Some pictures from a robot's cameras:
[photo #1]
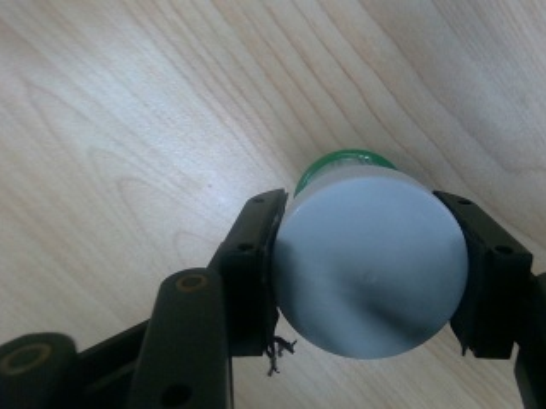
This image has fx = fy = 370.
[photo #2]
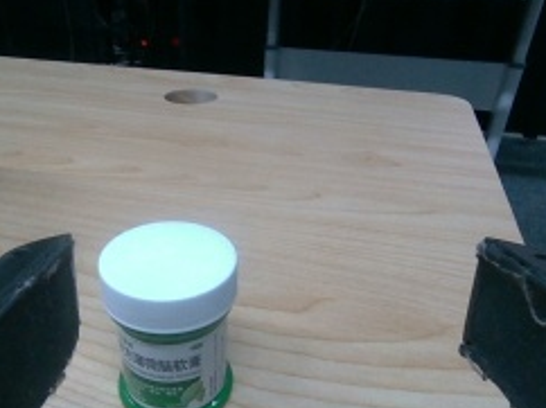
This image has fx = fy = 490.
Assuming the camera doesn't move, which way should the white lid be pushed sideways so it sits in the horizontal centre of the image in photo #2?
right
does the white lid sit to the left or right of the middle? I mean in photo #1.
right
